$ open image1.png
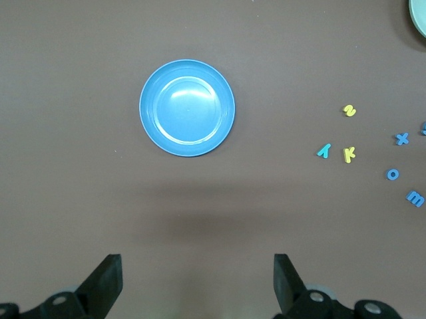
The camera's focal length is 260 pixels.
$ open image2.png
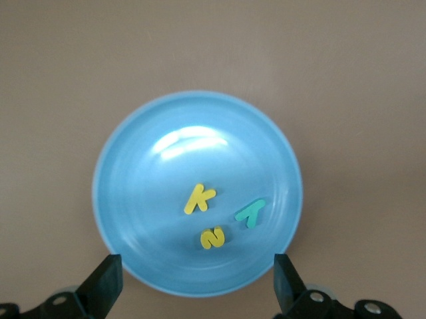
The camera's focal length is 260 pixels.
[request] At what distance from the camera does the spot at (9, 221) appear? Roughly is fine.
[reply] About 26cm.
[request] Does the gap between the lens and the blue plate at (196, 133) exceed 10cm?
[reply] Yes.
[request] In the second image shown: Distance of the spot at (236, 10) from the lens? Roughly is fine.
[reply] About 26cm.
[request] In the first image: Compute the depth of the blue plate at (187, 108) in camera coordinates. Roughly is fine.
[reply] About 55cm.
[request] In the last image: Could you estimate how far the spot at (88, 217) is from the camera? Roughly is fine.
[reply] About 27cm.
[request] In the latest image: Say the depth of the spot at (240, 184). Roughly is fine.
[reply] About 26cm.
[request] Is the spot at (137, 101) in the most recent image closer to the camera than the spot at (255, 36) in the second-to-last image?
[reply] Yes.
